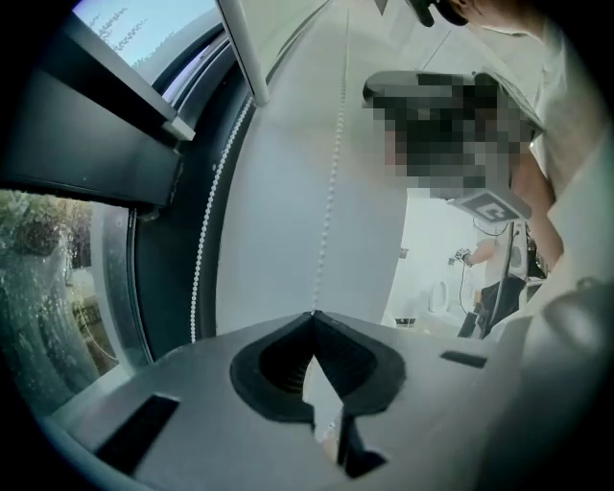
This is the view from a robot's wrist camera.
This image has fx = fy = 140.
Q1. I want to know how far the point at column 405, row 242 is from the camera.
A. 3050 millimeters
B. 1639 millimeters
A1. B. 1639 millimeters

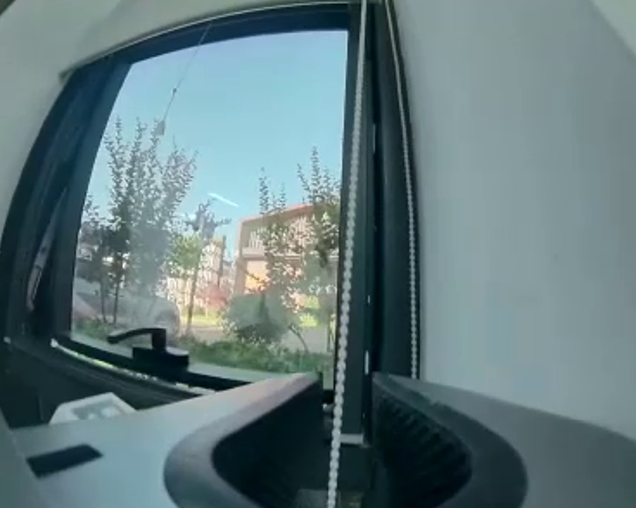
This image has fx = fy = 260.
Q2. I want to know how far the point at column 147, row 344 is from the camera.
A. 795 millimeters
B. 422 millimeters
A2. B. 422 millimeters

